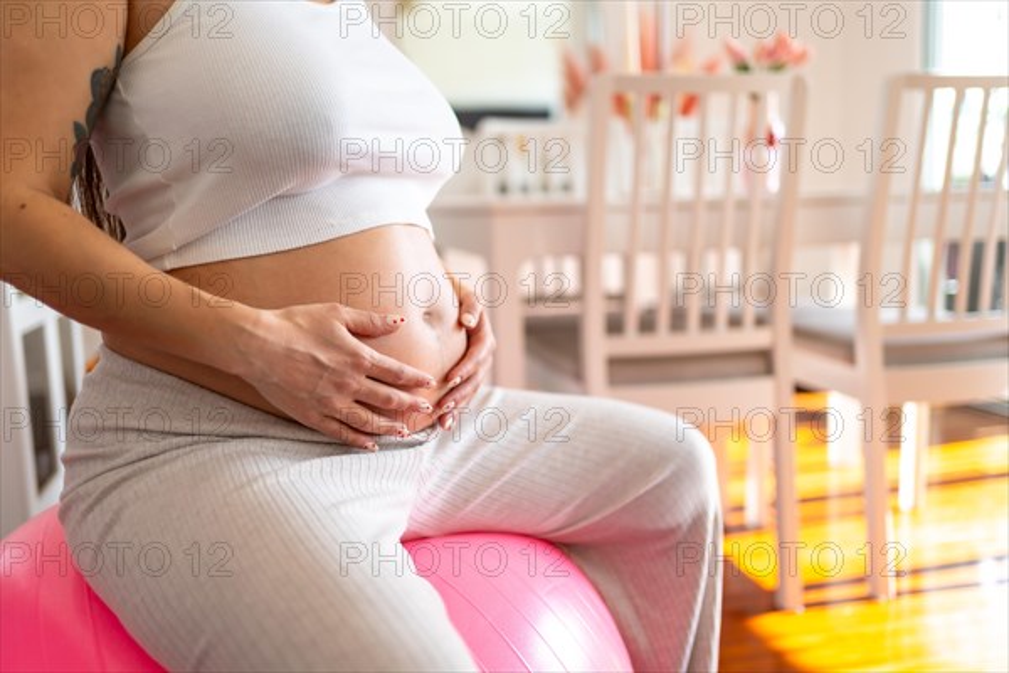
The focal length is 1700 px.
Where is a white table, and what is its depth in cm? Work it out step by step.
Pixel: (565, 233)
Edges: (439, 243), (954, 202)
Apparent size = sqrt((954 - 439)^2 + (243 - 202)^2) = 517 px
Real size ≈ 93.9 cm
Distance from the camera = focal length * real size / apparent size = 1700 * 93.9 / 517 = 308.8 cm
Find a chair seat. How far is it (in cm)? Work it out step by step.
Pixel: (638, 369)
Edges: (527, 342), (771, 372)
Apparent size = sqrt((771 - 527)^2 + (372 - 342)^2) = 246 px
Real size ≈ 44.9 cm
Distance from the camera = focal length * real size / apparent size = 1700 * 44.9 / 246 = 310.3 cm
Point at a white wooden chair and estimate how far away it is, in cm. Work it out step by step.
Pixel: (685, 276)
Edges: (660, 74), (781, 604)
Apparent size = sqrt((781 - 660)^2 + (604 - 74)^2) = 544 px
Real size ≈ 98.5 cm
Distance from the camera = focal length * real size / apparent size = 1700 * 98.5 / 544 = 307.8 cm
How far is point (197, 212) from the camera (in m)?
1.958
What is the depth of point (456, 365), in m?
2.113
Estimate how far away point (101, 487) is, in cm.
191.3
